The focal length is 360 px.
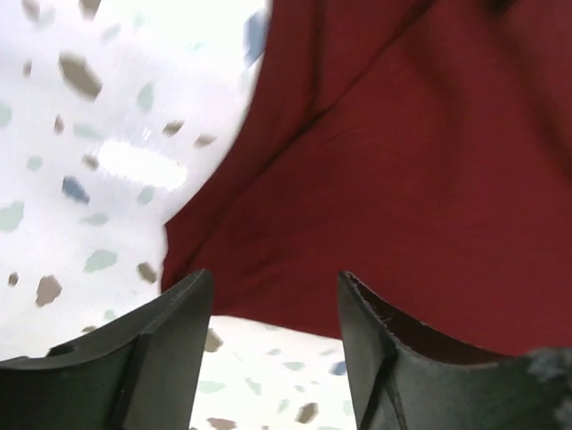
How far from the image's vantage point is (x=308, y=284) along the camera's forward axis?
0.707 feet

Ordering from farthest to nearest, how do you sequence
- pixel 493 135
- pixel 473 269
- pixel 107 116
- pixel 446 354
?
1. pixel 473 269
2. pixel 493 135
3. pixel 107 116
4. pixel 446 354

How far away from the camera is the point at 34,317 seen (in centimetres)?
20.3

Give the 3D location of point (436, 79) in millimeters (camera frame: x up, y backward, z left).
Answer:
(71, -183, -79)

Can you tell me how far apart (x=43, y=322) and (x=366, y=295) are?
0.19m

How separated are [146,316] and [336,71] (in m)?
0.14

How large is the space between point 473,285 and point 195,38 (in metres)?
0.22

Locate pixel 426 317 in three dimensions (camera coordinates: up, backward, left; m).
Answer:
(-0.069, -0.234, -0.094)

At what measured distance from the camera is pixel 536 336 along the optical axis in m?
0.25

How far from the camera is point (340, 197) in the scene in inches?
7.84

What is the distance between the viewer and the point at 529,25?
7.00 inches

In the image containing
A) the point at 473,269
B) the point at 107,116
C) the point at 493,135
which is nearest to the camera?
the point at 107,116

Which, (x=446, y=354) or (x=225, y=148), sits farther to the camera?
(x=225, y=148)

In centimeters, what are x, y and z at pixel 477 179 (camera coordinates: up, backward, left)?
(2.1, -20.3, -11.2)

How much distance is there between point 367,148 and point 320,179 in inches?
1.19

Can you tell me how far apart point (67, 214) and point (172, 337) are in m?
0.13

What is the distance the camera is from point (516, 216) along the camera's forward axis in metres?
0.21

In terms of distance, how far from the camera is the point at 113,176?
0.599 ft

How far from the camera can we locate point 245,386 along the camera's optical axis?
0.781 feet

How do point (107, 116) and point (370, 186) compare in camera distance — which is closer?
point (107, 116)

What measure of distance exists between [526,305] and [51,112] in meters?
0.31

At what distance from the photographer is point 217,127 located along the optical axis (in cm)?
18.1

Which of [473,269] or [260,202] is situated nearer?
[260,202]
